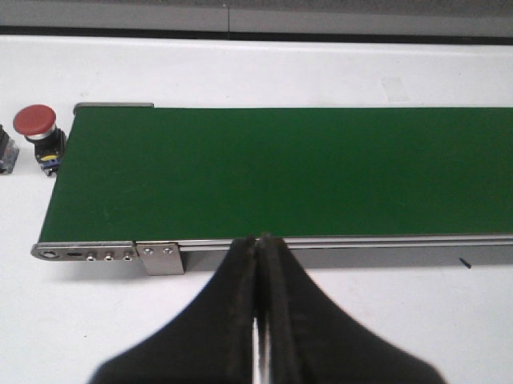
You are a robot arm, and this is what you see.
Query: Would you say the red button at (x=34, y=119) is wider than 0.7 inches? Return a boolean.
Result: true
